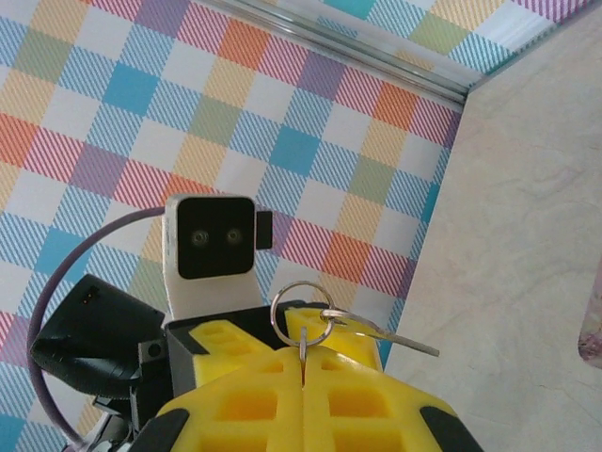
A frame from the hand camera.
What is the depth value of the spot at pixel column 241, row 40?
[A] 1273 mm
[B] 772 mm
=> B
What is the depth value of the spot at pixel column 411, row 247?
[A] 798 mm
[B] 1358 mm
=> A
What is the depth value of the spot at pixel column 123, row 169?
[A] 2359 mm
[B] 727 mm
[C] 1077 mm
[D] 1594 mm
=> B
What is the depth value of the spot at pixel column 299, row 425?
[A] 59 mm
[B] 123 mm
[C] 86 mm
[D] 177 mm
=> A
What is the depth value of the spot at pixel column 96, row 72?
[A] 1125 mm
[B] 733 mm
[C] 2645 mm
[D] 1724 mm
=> B
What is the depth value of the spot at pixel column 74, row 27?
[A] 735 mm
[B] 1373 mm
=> A
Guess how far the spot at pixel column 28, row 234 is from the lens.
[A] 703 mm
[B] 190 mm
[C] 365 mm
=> A
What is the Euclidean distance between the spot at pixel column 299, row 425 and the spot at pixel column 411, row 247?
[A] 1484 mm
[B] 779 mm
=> B
